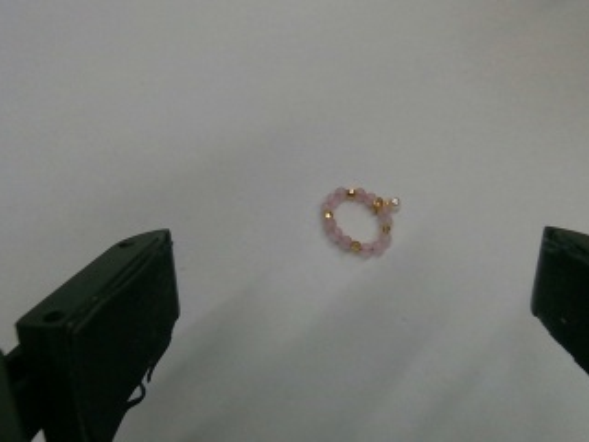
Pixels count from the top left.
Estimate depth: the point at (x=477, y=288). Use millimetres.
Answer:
134
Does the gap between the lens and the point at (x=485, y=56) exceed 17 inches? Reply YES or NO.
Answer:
NO.
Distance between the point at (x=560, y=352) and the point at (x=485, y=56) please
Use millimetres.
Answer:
157
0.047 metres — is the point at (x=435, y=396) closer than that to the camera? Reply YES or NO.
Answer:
NO.
